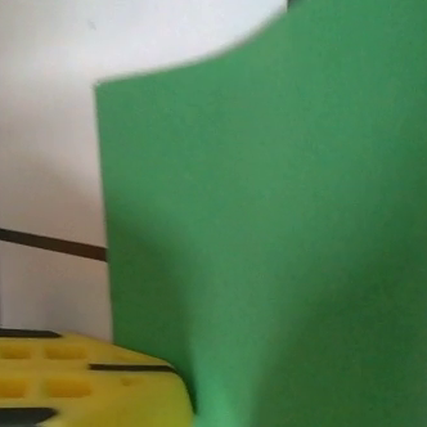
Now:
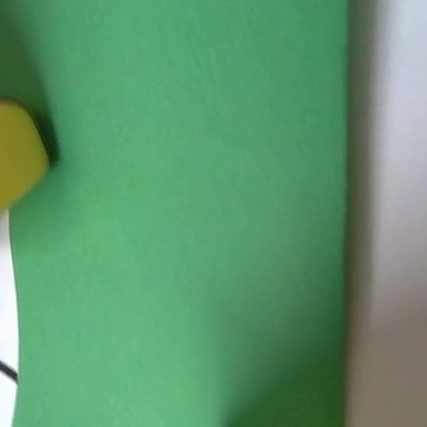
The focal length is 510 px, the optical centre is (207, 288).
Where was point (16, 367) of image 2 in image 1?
out of view
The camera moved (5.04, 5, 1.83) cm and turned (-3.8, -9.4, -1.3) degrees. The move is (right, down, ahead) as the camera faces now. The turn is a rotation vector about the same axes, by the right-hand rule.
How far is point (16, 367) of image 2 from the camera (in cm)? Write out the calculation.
In image 1: out of view, so can't triangulate
Depth by eye ≈ 15.2 cm
